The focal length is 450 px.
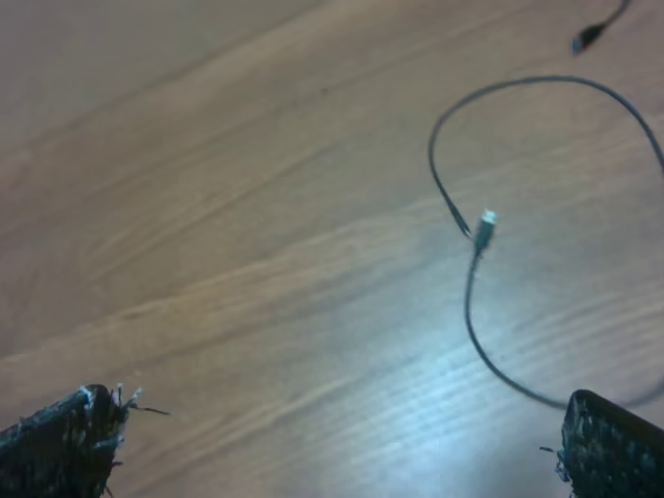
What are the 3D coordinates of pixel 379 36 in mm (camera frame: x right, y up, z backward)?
(66, 292, -612)

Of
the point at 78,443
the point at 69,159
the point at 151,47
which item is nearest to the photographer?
the point at 78,443

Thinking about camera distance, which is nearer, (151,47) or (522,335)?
(522,335)

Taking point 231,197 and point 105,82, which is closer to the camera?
point 231,197

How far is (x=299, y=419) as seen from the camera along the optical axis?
453mm

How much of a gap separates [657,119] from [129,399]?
65.1 cm

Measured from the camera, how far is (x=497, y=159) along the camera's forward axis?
1.591 feet

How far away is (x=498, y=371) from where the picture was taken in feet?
1.339

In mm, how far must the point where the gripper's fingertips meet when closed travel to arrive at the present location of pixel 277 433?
396

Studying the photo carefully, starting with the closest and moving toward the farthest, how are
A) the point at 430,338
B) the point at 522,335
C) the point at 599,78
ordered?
the point at 522,335
the point at 430,338
the point at 599,78

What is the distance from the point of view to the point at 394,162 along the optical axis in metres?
0.528

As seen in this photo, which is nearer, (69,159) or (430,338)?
(430,338)

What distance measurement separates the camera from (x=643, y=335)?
379mm

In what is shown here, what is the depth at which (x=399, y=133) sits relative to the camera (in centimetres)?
54.1

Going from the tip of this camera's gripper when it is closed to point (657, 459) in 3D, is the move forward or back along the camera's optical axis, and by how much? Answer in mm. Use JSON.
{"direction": "back", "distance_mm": 29}

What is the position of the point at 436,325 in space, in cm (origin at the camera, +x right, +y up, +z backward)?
(10.4, -7.6, -44.2)

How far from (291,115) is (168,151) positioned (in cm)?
19.6

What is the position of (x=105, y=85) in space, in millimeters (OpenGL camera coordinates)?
(-359, 261, -720)

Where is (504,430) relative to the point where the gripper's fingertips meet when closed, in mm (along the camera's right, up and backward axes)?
(149, -126, -294)

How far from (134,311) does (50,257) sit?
195 mm

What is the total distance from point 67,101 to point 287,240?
476 mm

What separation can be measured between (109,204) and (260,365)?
35.7 centimetres

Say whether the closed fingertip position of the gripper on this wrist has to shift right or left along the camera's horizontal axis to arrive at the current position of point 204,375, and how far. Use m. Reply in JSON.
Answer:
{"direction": "left", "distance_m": 0.146}

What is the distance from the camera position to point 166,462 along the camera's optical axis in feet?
1.590

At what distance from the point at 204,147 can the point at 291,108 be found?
137 millimetres

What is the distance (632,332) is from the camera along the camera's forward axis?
1.254 feet

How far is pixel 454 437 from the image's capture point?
1.314 ft
